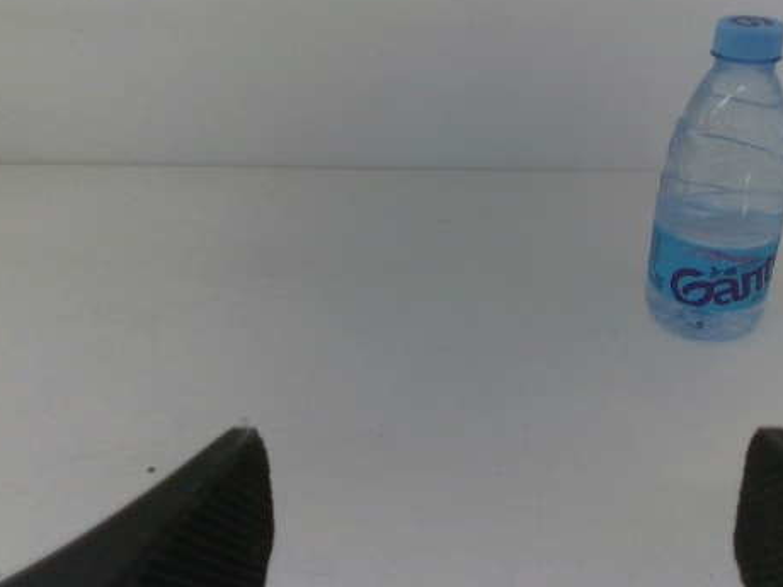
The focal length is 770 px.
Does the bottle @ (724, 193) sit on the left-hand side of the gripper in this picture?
no
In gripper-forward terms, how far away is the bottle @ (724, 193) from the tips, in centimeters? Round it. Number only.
28
